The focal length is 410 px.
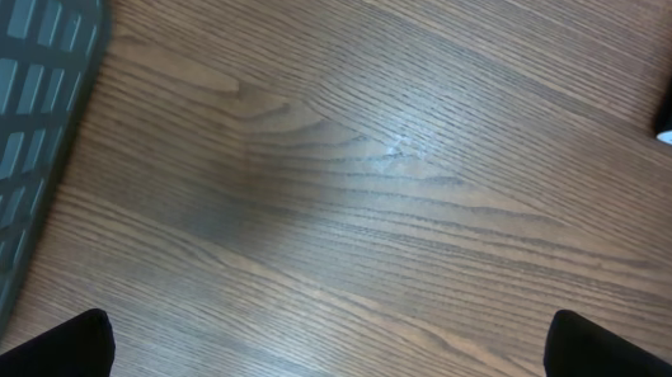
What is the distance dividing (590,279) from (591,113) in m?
0.138

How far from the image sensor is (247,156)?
1.022ft

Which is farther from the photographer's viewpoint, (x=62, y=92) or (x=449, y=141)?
(x=449, y=141)

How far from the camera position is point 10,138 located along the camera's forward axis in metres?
0.201

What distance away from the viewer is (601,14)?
317 mm

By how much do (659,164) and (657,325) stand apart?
0.141 m

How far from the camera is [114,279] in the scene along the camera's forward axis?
1.040 feet

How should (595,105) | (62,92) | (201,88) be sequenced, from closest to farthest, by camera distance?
1. (62,92)
2. (201,88)
3. (595,105)

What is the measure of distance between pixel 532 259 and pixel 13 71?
0.367 meters

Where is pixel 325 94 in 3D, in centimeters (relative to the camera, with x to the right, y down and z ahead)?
(-0.8, -7.0, 30.9)

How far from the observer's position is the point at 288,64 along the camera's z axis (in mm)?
304

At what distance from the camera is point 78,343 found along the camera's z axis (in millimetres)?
82

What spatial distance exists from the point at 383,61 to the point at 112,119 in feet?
0.675

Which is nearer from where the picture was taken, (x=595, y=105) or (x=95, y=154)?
(x=95, y=154)

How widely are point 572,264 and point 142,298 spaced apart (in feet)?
1.152

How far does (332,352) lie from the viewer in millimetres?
341

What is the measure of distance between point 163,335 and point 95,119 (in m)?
0.177

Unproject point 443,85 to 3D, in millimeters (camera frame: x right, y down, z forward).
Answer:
(82, -78, 316)

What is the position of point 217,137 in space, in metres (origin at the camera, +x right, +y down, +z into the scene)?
(-0.089, -0.038, 0.307)

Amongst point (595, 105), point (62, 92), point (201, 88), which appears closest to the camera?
point (62, 92)

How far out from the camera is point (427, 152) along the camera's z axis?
323 millimetres

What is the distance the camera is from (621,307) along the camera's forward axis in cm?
35.7

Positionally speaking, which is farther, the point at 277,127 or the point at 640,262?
the point at 640,262
